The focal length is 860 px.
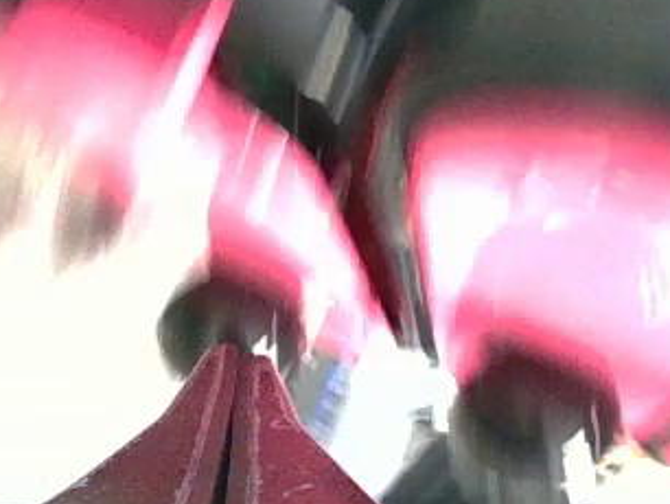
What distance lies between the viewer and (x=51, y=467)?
0.630 feet

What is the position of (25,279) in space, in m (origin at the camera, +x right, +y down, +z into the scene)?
(-0.057, 0.005, 0.155)

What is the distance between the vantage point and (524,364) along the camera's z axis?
0.129m

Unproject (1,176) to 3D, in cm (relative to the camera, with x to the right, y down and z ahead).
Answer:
(-5.5, -1.2, 13.8)

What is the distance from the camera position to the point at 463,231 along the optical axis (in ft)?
0.344

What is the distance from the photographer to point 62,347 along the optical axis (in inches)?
6.98

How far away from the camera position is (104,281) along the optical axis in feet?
0.602

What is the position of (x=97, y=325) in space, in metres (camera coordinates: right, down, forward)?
(-0.053, 0.016, 0.189)

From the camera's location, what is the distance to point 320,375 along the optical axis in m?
0.423

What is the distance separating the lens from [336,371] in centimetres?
44.2

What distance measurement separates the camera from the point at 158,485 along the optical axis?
0.085m

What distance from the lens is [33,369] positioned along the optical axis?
170mm
